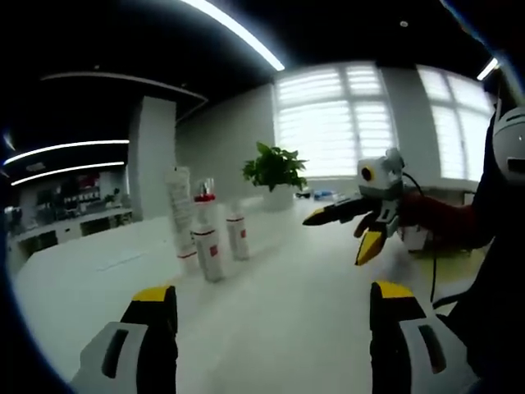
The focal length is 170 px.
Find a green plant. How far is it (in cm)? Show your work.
Position in the image: (276, 167)
Edge pixels: (246, 162), (298, 174)
Apparent span = sqrt((298 - 246)^2 + (174 - 162)^2) = 53 px
True span ≈ 30.6 cm
Distance from the camera = focal length * true span / apparent span = 170 * 30.6 / 53 = 98.2 cm
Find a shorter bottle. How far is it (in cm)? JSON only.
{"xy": [235, 223], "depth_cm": 31.2}
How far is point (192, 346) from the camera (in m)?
0.117
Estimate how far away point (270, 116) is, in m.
2.452
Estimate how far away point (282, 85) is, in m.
2.299
